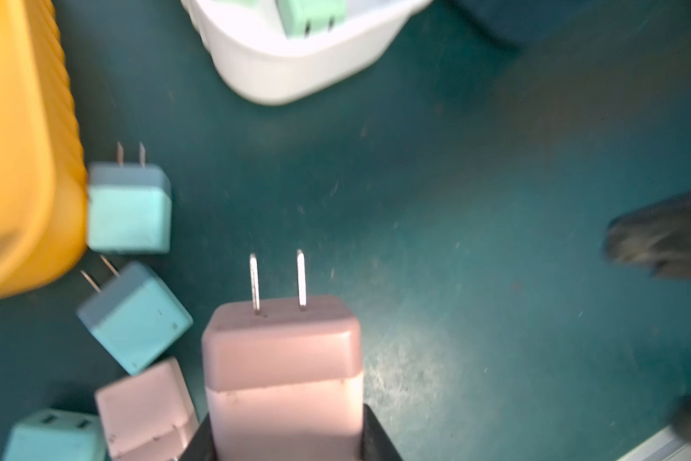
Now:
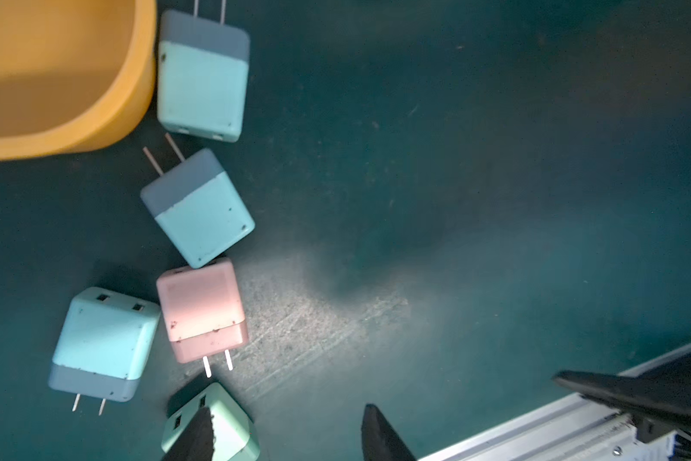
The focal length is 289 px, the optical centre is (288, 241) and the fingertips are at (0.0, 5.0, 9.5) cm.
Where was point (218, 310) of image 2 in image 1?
[157, 416]
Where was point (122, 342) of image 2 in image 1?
out of view
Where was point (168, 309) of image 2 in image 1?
[107, 423]
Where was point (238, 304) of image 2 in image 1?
[178, 405]
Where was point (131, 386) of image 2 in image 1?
out of view
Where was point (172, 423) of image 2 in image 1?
out of view
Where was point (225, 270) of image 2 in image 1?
[163, 371]
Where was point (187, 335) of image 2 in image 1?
[127, 448]
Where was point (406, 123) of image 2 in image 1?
[332, 201]
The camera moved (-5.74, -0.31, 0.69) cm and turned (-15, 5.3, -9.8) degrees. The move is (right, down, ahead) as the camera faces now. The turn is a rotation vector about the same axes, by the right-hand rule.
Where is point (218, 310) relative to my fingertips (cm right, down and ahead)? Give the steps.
Match in image 1: (157, 416)
Lens distortion: small
Corrected for the turn = (157, 416) rotated by (15, -5.3, 9.8) degrees = (119, 306)
Disparity in x = 119 - 218 = -99 px
Pixels from centre = 119 - 288 = -169 px
Depth = (focal length * move right - pixels from centre * move ahead) / disparity = (289 * (-5.74) - (-169) * 0.69) / (-99) = (-1658.86 - (-116.61)) / (-99) = -1542.25 / (-99) = 15.6 cm
Right of the camera ~ -3.8 cm
Down from the camera ~ 3.5 cm
From the fingertips = (right, down, depth) - fingertips = (-3.8, 3.5, 15.6) - (0.0, 5.0, 9.5) = (-3.8, -1.5, 6.1) cm
Between the fingers? no
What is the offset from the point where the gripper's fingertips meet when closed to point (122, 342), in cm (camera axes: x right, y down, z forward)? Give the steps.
Match in image 1: out of view, so can't triangulate
Depth by eye ~ 14.8 cm
Right of the camera ~ -8.4 cm
Down from the camera ~ 4.8 cm
From the fingertips = (right, down, depth) - fingertips = (-8.4, 4.8, 14.8) - (0.0, 5.0, 9.5) = (-8.4, -0.2, 5.3) cm
Between the fingers? no
